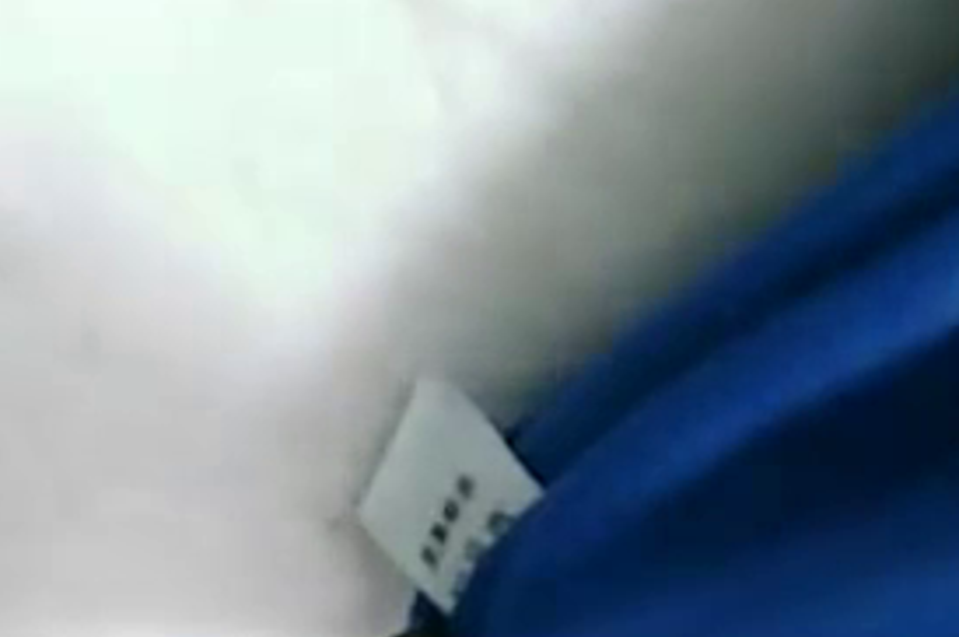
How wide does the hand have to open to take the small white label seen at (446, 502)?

I'd say 1.1cm.

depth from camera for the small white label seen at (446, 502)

It's about 11.8cm away.

